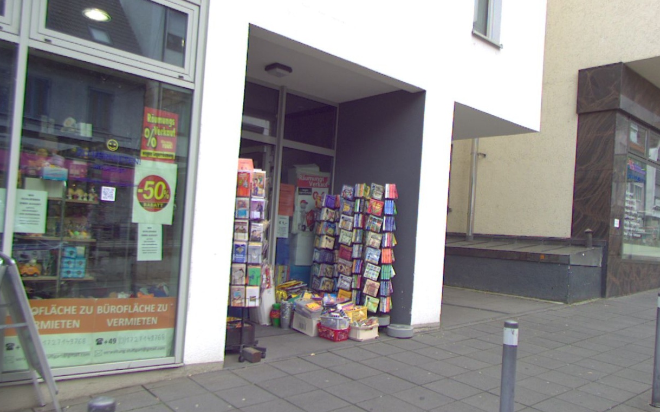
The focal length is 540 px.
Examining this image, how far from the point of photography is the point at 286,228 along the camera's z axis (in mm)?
7948

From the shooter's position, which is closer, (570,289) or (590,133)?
(570,289)

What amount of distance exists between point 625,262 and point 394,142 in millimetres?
6607

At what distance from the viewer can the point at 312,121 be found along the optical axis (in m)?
8.59

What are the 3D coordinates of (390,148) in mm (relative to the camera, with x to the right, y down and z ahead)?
(802, -725, 7153)

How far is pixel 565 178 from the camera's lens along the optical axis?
1155cm

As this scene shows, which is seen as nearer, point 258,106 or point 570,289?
point 258,106

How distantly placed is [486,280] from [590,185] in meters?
2.73

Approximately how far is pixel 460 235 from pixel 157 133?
9.74 meters

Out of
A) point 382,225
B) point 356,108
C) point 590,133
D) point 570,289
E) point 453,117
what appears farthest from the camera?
point 590,133

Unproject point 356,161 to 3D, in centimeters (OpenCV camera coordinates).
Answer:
(37, -61, 765)

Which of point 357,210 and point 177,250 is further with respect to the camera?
point 357,210

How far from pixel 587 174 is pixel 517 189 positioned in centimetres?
154

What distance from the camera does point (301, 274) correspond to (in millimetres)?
7729

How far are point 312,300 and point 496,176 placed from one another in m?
7.40

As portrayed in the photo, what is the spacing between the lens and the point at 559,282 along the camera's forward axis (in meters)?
9.68

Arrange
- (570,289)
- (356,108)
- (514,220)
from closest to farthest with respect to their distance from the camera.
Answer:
1. (356,108)
2. (570,289)
3. (514,220)

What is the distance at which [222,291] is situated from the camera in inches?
191

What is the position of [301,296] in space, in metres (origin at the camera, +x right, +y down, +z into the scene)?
(-0.36, 1.09, 6.63)

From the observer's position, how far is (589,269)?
988cm

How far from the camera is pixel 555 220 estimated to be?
11.3 m

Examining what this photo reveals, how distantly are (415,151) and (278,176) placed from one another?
184 centimetres

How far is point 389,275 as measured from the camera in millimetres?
6509
